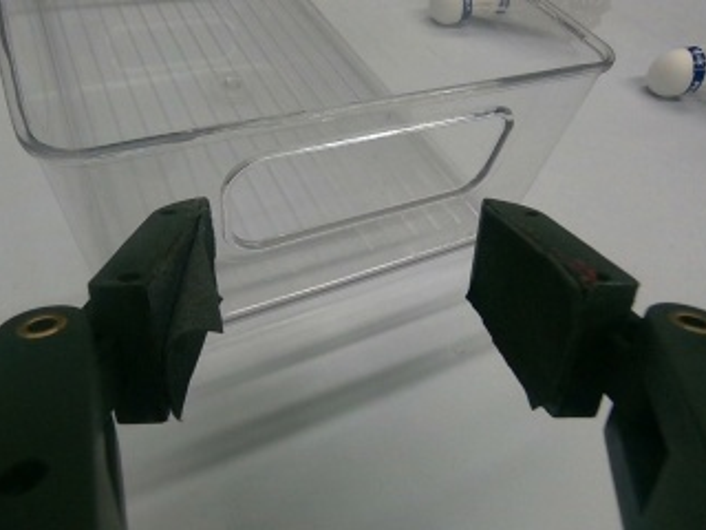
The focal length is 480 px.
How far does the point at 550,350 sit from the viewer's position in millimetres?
84

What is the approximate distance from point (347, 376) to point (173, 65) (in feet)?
0.605

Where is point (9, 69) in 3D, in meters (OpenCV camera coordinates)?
(-0.071, -0.040, 0.093)

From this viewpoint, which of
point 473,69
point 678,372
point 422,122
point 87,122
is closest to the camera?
point 678,372

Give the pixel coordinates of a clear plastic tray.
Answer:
(296, 133)

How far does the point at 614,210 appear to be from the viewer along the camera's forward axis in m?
0.226

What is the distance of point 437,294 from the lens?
0.178m

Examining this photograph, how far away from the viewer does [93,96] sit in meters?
0.212

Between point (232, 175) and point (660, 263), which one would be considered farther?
point (660, 263)

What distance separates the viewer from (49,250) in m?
0.158

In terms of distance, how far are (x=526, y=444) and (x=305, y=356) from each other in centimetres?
7.3

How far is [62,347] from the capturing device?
6.5 cm

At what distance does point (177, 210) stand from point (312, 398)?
2.94 inches

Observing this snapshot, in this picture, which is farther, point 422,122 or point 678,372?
point 422,122

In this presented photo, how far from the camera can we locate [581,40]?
0.150 m

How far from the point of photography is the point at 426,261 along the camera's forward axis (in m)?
0.187

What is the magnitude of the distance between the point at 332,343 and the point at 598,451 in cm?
8.9

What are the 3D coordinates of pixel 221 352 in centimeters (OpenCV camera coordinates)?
(-4.1, 2.7, 14.8)
